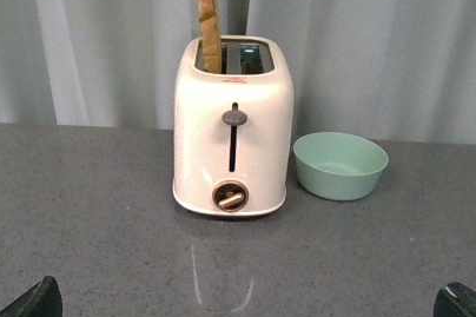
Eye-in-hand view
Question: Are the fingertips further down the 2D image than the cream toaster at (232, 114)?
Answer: yes

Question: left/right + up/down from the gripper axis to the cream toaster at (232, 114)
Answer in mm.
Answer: right 22, then down 92

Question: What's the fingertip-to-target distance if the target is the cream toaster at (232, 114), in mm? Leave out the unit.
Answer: 377

